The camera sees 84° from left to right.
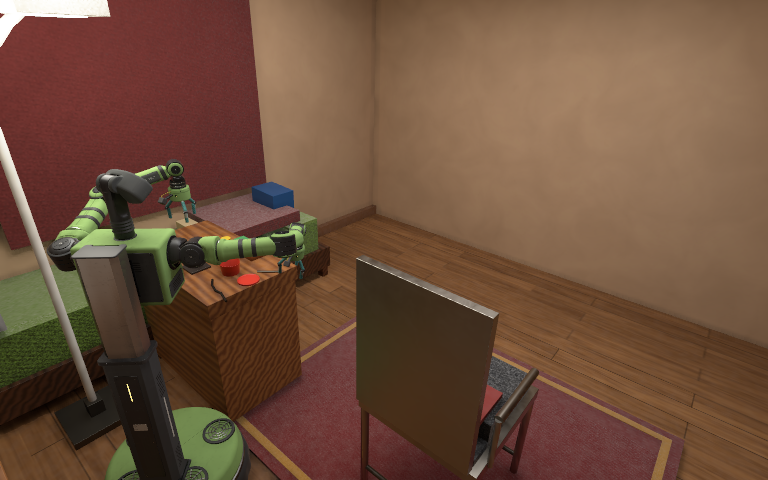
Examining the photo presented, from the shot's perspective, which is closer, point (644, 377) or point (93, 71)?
point (93, 71)

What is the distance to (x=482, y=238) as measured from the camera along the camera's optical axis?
4134mm

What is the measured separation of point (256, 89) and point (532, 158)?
2.310m

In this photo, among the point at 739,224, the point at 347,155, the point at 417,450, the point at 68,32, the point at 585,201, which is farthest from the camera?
the point at 347,155

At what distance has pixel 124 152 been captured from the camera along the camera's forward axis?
2735mm

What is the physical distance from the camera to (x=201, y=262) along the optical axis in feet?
4.826

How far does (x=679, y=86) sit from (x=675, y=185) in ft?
2.168

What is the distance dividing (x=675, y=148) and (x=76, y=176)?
3.878 metres

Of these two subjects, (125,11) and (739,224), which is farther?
(739,224)

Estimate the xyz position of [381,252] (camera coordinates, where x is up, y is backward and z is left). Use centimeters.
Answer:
(-12.0, -407.3, 2.4)

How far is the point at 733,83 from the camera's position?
8.572 feet

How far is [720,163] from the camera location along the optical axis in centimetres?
277.6

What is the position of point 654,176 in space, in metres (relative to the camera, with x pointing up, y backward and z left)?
(0.454, -3.039, -1.935)

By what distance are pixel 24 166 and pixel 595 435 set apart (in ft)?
11.214

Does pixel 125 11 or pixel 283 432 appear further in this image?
pixel 125 11

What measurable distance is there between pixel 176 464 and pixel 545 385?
1.966 metres

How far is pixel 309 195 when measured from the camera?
4.151m

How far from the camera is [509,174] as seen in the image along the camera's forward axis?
3746mm

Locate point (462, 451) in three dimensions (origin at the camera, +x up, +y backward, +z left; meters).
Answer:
(-0.681, -1.368, -0.253)

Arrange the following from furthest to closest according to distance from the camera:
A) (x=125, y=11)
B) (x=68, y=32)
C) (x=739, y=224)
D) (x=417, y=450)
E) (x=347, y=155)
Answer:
(x=347, y=155) → (x=739, y=224) → (x=125, y=11) → (x=68, y=32) → (x=417, y=450)

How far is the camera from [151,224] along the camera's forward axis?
305.5 cm

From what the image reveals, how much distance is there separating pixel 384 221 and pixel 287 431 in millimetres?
2887

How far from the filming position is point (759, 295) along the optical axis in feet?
9.392
